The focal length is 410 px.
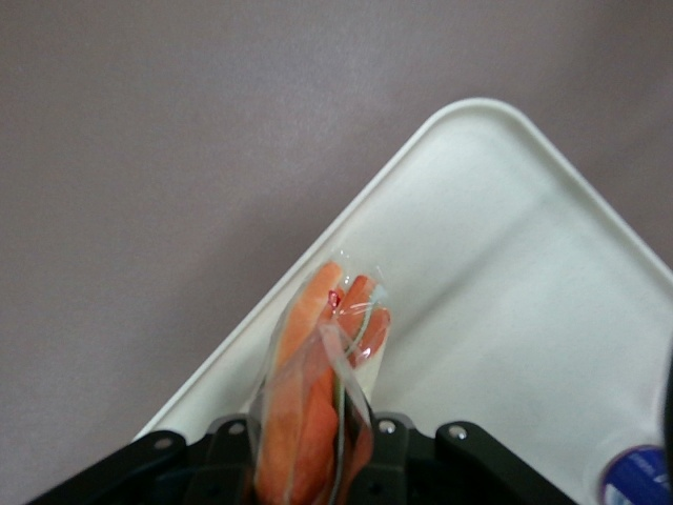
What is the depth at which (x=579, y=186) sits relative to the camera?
0.672 feet

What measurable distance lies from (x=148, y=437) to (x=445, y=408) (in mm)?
161

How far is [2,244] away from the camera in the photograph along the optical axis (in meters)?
0.20

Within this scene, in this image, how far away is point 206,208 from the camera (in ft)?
0.66

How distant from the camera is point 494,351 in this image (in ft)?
0.71

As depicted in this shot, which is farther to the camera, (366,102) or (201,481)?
(366,102)

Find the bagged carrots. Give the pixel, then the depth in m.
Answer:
[321,395], 0.116 m

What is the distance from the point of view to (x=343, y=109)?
197mm

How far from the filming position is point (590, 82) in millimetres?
200

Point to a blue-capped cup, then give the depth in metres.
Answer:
(636,472), 0.215 metres

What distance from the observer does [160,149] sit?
0.20m

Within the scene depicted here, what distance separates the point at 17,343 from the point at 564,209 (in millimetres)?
290

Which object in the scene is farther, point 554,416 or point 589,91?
point 554,416

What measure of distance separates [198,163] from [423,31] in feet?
0.41

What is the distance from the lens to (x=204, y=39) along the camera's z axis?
190 millimetres

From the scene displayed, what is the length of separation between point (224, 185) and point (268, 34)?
0.07 m

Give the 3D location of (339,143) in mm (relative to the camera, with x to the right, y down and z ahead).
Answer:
(-1, -54, 199)

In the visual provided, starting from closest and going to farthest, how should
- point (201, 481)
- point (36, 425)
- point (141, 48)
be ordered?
1. point (201, 481)
2. point (141, 48)
3. point (36, 425)

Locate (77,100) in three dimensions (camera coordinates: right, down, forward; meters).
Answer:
(-0.126, -0.073, 0.192)
